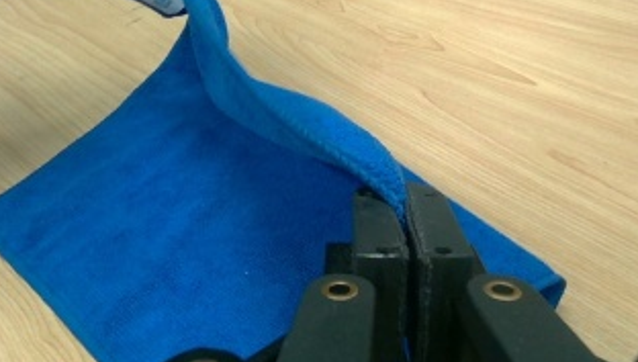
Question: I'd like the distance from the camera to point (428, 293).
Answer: Around 7.5 cm.

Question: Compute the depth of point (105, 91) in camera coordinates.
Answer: Around 34.5 cm.

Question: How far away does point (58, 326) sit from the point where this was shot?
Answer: Around 22.1 cm.

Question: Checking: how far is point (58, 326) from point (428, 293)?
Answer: Around 21.0 cm.

